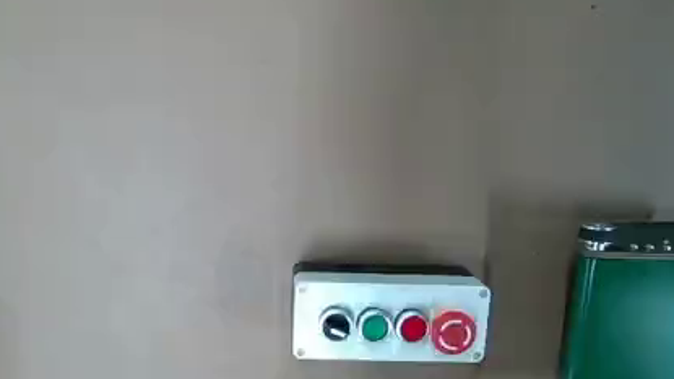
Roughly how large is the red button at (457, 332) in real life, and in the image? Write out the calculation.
True size ≈ 3.6 cm
Opposite edges: (432, 332), (475, 332)
Apparent size = 475 - 432 = 43 px
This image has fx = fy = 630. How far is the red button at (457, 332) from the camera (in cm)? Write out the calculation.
Depth = focal length · true size / apparent size = 630 · 3.6 / 43 = 52.7 cm
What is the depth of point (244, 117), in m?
0.583
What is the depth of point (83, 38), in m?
0.569
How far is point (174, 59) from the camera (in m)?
0.572
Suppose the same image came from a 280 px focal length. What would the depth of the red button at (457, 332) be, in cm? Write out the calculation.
Depth = focal length · true size / apparent size = 280 · 3.6 / 43 = 23.4 cm
